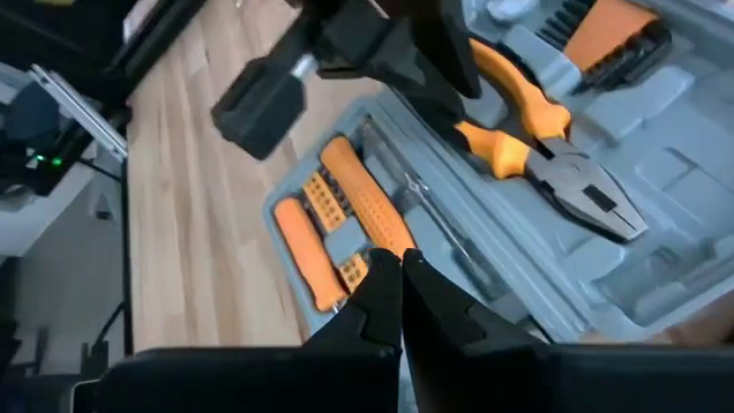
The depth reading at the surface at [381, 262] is 0.094 m.
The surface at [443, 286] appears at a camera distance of 0.080 m.
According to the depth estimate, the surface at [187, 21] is 0.490 m from the camera.
